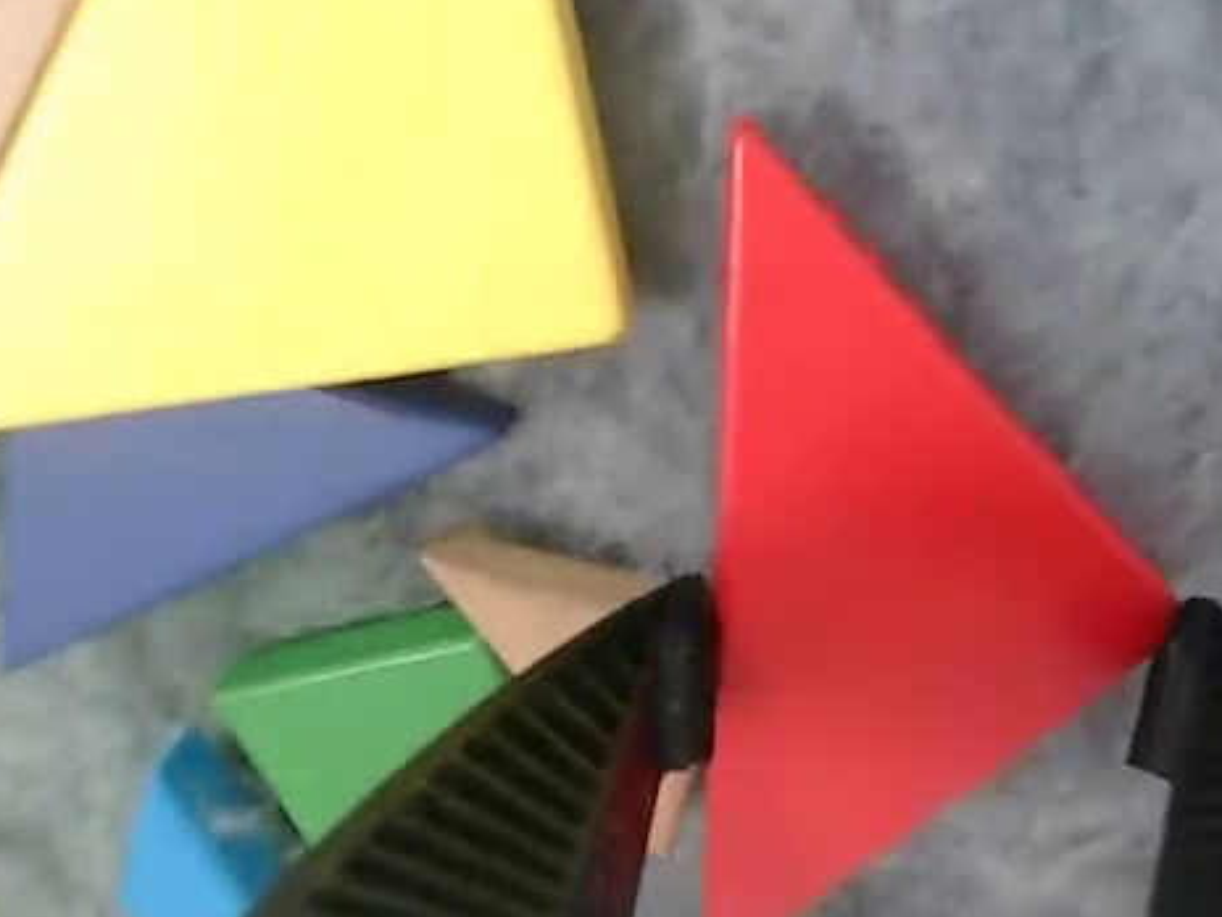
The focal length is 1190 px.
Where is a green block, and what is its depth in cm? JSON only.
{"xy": [330, 710], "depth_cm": 13.8}
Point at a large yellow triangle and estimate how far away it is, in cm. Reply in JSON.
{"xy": [306, 156], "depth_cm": 10.2}
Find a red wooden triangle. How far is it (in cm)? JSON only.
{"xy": [928, 591], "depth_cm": 11.7}
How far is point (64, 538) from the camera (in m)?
0.130
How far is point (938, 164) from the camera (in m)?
0.111
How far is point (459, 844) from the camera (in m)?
0.088
